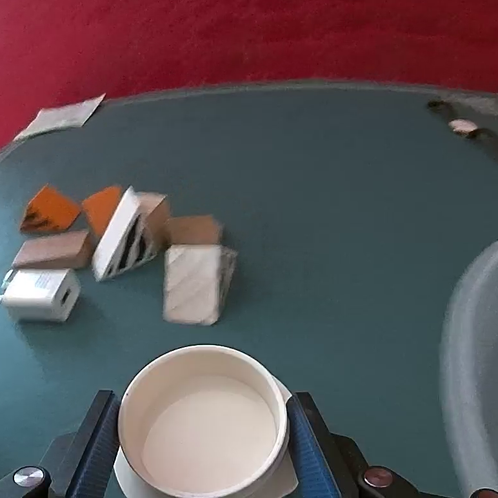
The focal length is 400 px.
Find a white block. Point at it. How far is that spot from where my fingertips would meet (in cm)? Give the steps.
Where the fingertips would meet: pixel (204, 407), depth ≈ 12.9 cm
White block: pixel (198, 273), depth ≈ 22.6 cm
Ahead = object depth - fingertip depth = 22.6 - 12.9 = 9.7 cm
Right of the fingertips ≈ -0.3 cm
Down from the fingertips ≈ -5.0 cm
Straight-line distance = √(ahead² + right² + down²) = √(9.7² + (-0.3)² + (-5.0)²) = 10.9 cm
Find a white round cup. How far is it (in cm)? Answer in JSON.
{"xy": [201, 418], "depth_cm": 12.0}
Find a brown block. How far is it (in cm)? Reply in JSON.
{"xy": [69, 250], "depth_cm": 27.7}
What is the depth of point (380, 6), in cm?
40.5
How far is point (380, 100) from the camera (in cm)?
41.8
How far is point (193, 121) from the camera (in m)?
0.449
